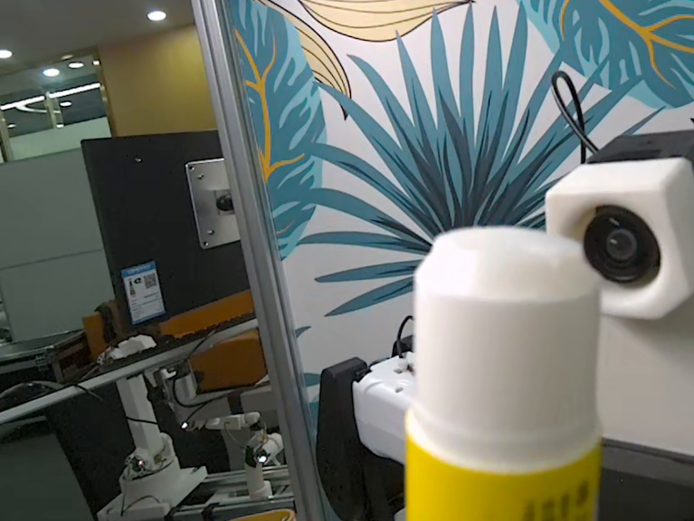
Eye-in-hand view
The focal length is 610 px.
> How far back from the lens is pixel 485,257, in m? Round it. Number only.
0.07
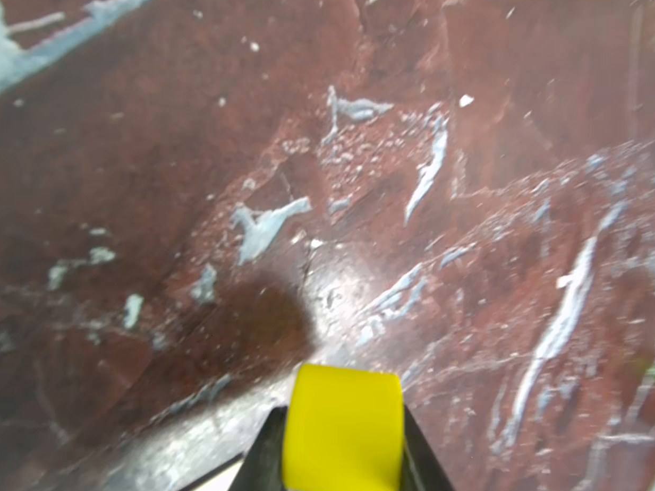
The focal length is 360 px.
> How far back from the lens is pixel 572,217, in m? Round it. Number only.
0.17
